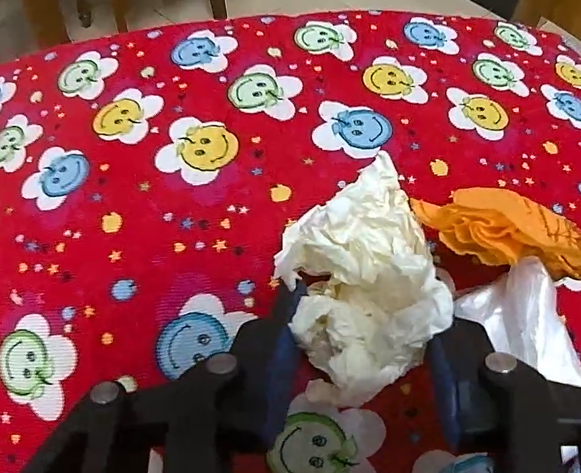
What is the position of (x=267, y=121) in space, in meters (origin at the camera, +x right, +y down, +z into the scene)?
(-0.012, -0.053, 0.183)

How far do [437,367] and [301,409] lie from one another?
2.27 inches

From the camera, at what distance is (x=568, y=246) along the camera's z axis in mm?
114

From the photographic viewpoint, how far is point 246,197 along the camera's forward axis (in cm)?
16.3

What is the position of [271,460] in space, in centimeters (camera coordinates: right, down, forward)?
(-0.9, 7.1, 11.5)

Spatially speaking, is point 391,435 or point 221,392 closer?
point 221,392

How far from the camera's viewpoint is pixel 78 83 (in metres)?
0.200

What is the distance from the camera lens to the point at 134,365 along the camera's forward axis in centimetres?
13.0

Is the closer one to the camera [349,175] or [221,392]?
[221,392]

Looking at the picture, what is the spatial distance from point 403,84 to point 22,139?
0.212 m

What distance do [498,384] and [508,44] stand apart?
25.3 cm

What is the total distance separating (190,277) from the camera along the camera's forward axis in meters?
0.147

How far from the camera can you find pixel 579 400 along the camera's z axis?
6.1cm

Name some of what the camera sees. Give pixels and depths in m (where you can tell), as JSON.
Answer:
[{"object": "crumpled tissue", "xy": [365, 275], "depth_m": 0.100}, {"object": "clear bag", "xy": [530, 315]}, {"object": "red tabletop", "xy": [108, 209], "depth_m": 0.160}, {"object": "orange wrapper", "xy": [503, 232], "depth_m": 0.102}]

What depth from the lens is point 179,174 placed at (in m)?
0.169

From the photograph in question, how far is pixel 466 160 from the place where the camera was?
17.5cm

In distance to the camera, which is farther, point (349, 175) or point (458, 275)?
point (349, 175)

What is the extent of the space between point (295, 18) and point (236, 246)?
0.157 metres
